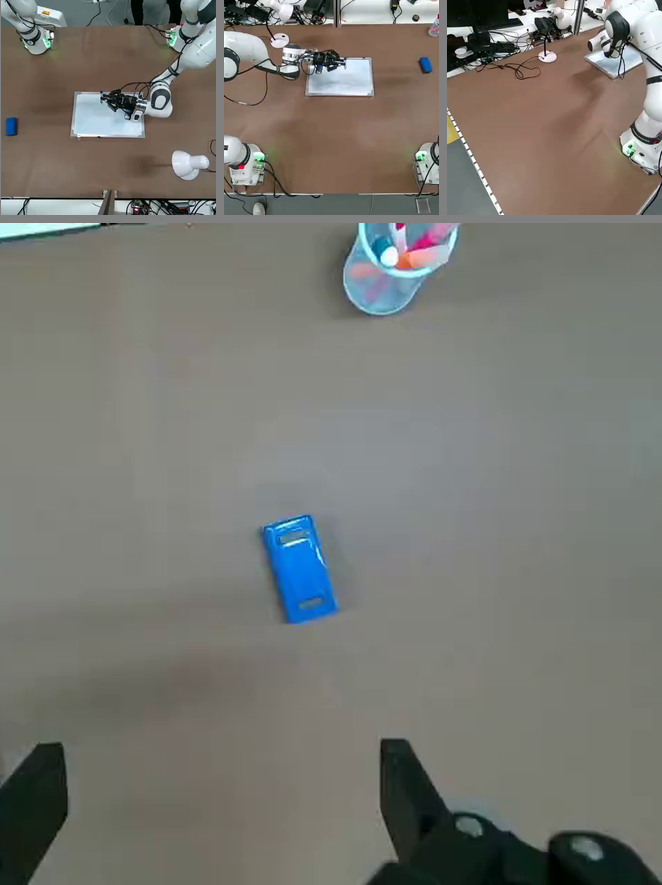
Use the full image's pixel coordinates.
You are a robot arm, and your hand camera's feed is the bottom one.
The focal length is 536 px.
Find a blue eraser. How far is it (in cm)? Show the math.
Pixel: (298, 568)
Endpoints: (286, 520), (313, 619)
Size in the image = sqrt((313 - 286)^2 + (619 - 520)^2) = 103 px
Actual size: about 10.7 cm
Depth = focal length * actual size / size in the image = 536 * 10.7 / 103 = 55.7 cm
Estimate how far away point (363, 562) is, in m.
0.591
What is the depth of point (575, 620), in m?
0.595
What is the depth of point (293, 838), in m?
0.607
